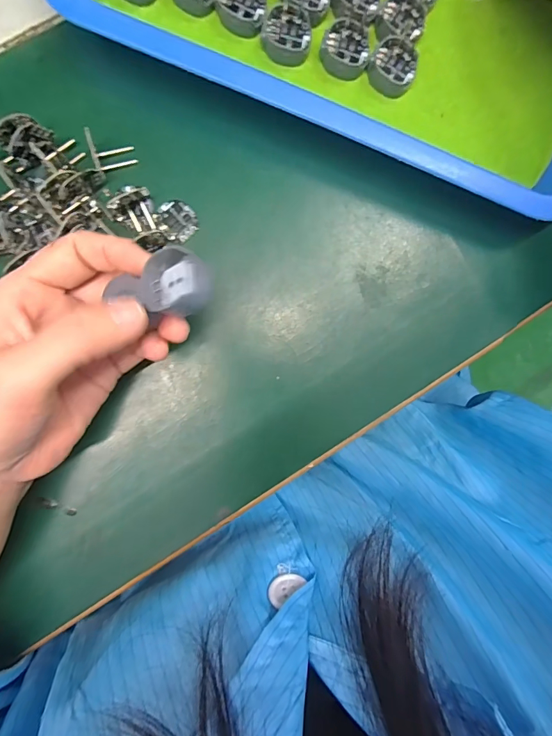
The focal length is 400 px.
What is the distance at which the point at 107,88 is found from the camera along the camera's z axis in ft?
0.76

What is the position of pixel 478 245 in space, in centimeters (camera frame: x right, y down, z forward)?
(12.9, -7.8, 25.5)

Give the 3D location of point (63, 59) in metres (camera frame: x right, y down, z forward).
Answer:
(-0.122, -0.178, 0.230)

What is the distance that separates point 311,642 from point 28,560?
0.17 m

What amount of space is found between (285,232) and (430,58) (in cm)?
14.2

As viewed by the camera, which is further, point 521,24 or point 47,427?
point 521,24

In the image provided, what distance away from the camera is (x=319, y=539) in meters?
0.22

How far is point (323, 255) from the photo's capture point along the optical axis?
0.806 feet

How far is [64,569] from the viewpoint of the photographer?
0.23m

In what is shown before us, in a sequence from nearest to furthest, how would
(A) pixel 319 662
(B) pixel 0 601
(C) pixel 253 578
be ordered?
(A) pixel 319 662 → (C) pixel 253 578 → (B) pixel 0 601

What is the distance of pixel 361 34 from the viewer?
233 millimetres

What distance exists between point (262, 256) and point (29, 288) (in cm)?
12.5

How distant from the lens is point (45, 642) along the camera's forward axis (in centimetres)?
24.0

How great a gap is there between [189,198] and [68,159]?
0.07 metres

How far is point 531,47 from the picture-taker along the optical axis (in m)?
0.25

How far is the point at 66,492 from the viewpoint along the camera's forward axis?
231 mm

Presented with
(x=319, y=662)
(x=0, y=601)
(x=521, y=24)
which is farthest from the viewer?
(x=521, y=24)

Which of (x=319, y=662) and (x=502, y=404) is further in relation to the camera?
(x=502, y=404)

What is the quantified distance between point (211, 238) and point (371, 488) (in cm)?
18.1

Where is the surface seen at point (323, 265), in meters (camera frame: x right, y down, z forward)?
(0.029, -0.063, 0.246)

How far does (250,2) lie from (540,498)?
324mm

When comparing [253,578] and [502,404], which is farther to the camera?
[502,404]

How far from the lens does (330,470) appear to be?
0.27 meters
